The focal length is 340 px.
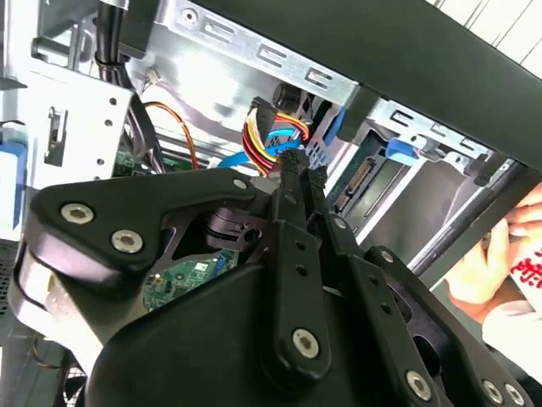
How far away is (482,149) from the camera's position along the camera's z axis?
176 millimetres

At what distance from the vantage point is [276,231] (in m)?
0.094

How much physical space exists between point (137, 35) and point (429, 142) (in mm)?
149

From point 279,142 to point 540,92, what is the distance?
0.497ft

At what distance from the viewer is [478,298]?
50.6cm

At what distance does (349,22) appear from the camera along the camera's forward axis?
4.96 inches

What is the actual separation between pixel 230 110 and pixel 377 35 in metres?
0.200

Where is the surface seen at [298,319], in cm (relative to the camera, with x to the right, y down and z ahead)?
(0.6, 2.4, 6.8)

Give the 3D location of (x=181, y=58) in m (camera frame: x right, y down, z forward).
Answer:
(-0.074, -0.120, 0.280)

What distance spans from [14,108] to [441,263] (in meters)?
0.245

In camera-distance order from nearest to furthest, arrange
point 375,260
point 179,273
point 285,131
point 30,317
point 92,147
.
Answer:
point 30,317 < point 375,260 < point 92,147 < point 285,131 < point 179,273

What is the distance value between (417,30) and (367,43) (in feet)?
0.068

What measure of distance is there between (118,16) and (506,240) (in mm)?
447

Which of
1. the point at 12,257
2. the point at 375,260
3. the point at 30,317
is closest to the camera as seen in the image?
the point at 30,317

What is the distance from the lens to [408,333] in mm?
79

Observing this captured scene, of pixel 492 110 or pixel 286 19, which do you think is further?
pixel 492 110

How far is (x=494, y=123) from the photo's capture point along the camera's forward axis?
0.163 m

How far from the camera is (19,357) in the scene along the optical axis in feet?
1.037

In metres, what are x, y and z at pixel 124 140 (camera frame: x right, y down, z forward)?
(-0.092, -0.039, 0.213)

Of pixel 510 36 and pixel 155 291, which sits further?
pixel 155 291

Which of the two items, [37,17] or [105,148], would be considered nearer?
[37,17]

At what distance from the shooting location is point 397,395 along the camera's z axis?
0.062m

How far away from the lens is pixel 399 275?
0.364ft
